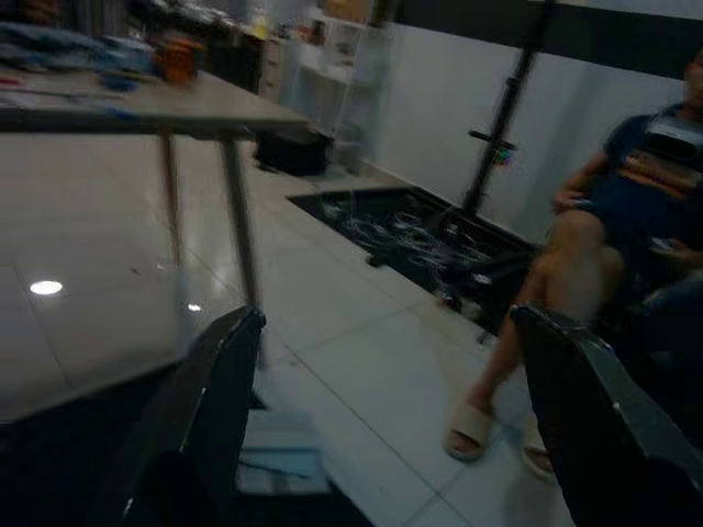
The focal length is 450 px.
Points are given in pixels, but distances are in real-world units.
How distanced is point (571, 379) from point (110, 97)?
3.077 feet

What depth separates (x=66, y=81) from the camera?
33.96 inches

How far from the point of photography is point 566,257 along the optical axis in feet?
3.493

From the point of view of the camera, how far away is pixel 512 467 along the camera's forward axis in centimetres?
107.1

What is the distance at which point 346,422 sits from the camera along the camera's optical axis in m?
1.100

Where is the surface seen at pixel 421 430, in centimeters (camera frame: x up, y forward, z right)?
(-42.9, 112.2, 16.7)

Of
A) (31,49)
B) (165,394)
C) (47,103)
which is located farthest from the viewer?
(31,49)

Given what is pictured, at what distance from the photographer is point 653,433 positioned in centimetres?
6.9

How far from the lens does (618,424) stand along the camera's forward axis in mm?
72

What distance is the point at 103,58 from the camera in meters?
1.009

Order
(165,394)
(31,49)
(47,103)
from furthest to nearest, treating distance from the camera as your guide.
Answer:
(31,49) → (47,103) → (165,394)

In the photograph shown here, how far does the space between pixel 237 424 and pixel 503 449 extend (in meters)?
1.184

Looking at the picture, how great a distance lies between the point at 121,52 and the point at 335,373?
0.961 metres

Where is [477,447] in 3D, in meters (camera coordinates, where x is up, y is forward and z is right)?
(-0.458, 1.090, 0.299)

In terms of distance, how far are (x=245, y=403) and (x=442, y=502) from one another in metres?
1.007

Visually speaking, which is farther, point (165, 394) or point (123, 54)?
point (123, 54)

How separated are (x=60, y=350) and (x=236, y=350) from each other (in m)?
1.270

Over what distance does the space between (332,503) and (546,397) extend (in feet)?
3.044

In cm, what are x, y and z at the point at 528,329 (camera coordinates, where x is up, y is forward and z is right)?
(-1.6, 10.2, 4.0)

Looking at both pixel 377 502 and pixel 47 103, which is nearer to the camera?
pixel 47 103

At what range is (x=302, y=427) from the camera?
105.1cm

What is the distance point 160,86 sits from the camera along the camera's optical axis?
0.980 meters
